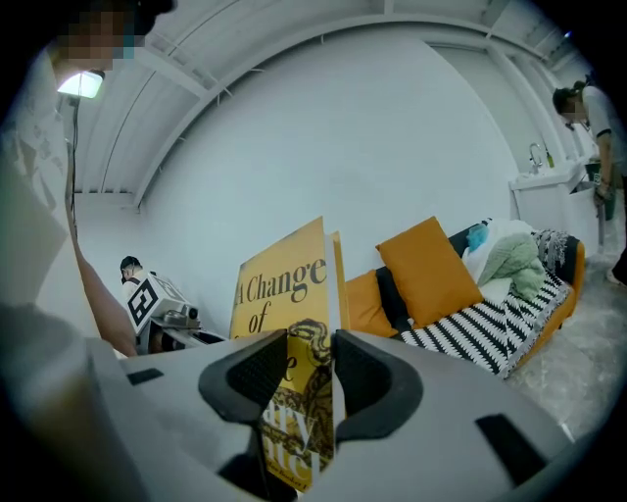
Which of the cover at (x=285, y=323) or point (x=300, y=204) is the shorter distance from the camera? The cover at (x=285, y=323).
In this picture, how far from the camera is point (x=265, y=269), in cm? About 15.5 centimetres.
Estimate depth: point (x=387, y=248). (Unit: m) About 0.798 metres.
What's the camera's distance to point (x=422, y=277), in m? About 0.630 metres.
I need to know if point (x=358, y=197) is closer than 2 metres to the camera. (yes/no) Yes.
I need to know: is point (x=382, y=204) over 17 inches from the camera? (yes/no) Yes.
